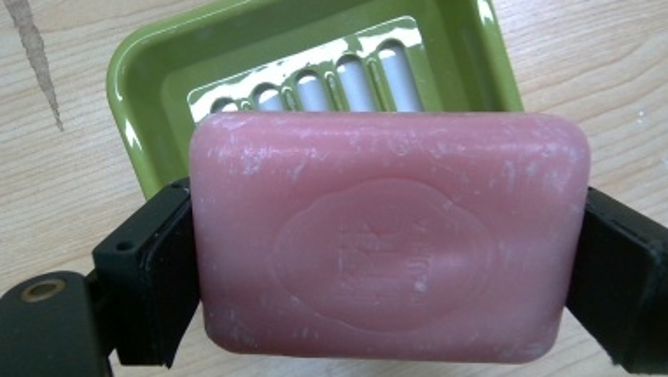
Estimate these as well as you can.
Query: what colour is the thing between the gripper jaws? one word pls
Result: Pink
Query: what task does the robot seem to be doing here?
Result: Moving a bar of soap
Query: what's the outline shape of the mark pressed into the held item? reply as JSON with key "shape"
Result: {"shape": "oval"}
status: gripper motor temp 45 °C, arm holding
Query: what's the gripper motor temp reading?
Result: 45 °C
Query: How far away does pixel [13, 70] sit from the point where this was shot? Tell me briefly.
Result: About 159 mm from the camera.
